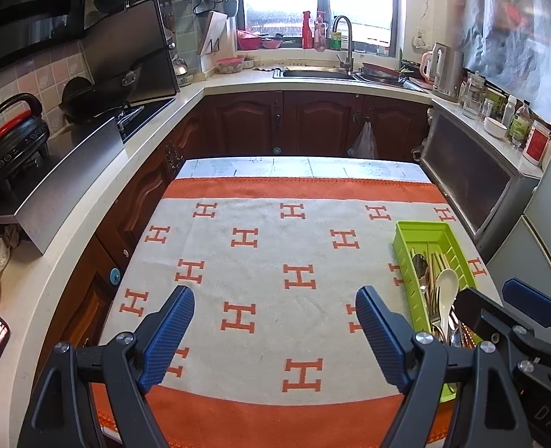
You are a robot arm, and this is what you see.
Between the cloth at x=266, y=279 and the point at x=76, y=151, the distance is 43cm.
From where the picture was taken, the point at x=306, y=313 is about 32cm away.
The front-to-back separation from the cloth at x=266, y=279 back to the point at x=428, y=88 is 64cm.
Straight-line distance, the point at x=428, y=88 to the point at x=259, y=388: 149cm.
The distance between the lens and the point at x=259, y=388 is 25cm.
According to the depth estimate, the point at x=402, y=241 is 35cm from the camera.
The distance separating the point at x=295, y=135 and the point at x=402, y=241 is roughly 85cm.
